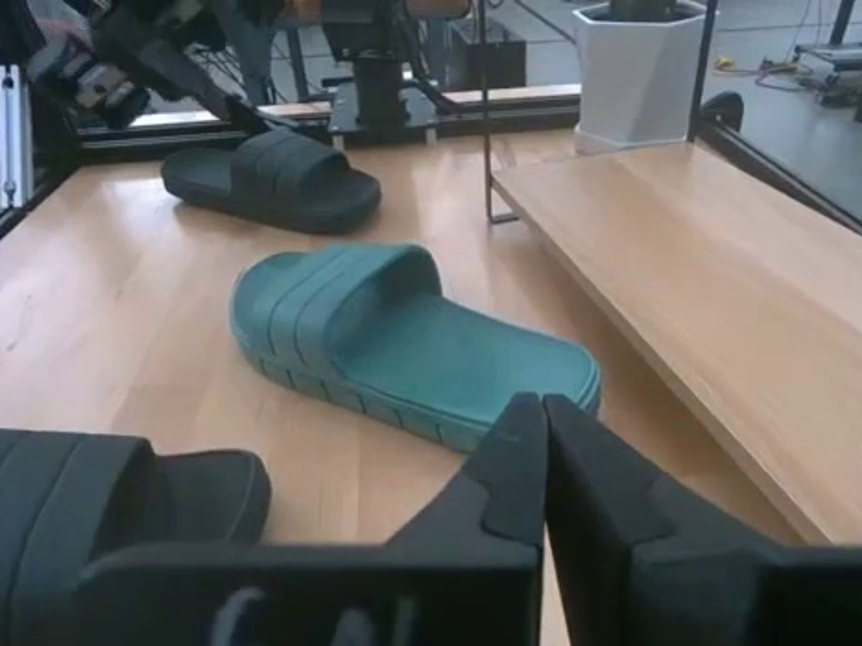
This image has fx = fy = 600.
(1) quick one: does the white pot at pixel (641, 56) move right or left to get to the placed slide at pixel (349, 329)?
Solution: left
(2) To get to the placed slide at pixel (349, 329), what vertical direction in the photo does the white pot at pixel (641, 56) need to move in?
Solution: down
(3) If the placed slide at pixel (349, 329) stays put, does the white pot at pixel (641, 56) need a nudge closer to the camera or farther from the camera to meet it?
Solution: closer
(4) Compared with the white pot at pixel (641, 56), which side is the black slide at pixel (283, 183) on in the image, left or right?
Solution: left
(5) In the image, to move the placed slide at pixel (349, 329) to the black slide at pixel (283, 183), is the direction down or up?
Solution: up
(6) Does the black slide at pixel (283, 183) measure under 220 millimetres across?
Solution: yes
